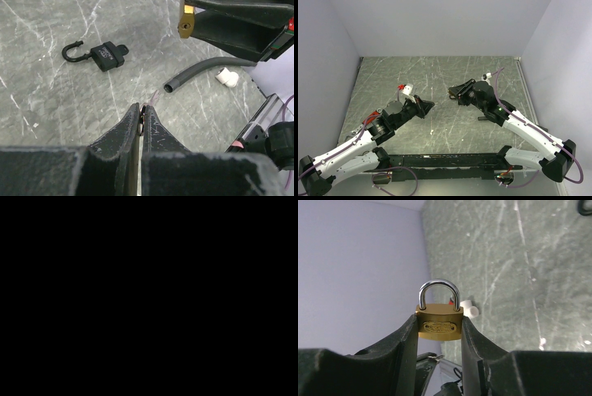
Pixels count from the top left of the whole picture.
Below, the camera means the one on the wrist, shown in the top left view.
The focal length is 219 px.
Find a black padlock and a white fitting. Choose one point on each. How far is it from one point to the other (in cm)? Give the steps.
Black padlock: at (104, 56), depth: about 42.8 cm
White fitting: at (226, 77), depth: about 58.9 cm
Offset across the image: about 29.7 cm
Depth offset = 58.9 - 42.8 = 16.1 cm
Total distance = sqrt(offset across the image^2 + depth offset^2) = sqrt(29.7^2 + 16.1^2) = 33.8 cm
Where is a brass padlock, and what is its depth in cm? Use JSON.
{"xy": [185, 17], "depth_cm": 17.7}
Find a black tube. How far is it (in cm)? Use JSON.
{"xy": [202, 69], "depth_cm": 57.0}
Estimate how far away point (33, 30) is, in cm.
41.2
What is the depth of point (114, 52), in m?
0.443
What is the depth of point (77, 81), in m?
0.405
